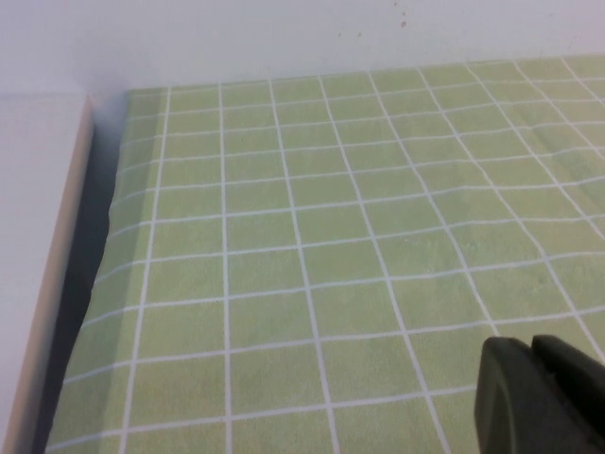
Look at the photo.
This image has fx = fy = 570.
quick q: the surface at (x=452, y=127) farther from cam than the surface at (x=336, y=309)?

Yes

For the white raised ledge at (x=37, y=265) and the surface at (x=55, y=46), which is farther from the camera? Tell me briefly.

That would be the surface at (x=55, y=46).

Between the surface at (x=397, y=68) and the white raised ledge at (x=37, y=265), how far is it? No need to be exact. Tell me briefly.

17 in

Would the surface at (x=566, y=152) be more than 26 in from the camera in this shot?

No

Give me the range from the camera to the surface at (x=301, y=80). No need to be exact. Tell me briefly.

About 24 in from the camera.

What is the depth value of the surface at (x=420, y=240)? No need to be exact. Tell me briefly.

Around 16 in.

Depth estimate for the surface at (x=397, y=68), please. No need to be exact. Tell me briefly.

About 25 in.

